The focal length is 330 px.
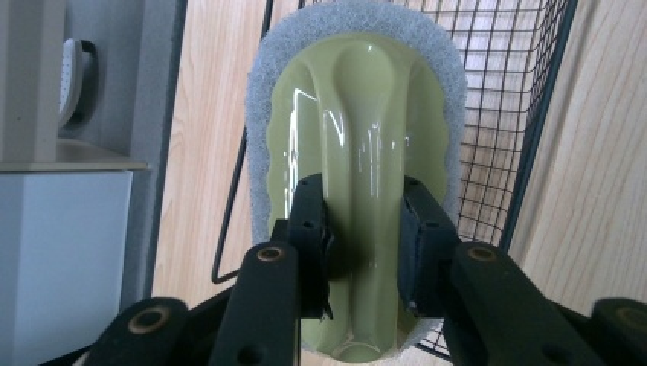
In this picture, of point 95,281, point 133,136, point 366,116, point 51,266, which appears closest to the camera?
point 366,116

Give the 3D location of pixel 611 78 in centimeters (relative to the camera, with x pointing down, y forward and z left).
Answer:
(-6.2, 19.6, -17.3)

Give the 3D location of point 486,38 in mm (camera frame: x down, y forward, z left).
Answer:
(-100, 229, -115)

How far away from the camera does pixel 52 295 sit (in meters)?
1.185

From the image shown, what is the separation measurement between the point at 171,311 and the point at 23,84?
4.284 ft

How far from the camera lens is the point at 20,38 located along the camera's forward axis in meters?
0.956

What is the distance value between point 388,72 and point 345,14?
0.031m

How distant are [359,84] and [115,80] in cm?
171.8

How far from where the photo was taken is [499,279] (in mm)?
63

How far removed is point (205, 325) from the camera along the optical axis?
6.5 centimetres

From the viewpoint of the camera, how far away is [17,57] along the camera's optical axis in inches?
37.71

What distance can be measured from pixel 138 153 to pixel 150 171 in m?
0.115

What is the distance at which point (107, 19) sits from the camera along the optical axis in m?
1.471

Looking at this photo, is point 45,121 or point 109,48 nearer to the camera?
point 45,121

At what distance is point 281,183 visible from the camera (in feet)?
0.353

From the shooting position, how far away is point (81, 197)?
1182mm

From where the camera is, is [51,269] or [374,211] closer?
[374,211]

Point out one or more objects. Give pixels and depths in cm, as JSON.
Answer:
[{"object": "scrubber", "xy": [359, 176], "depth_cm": 8.6}]
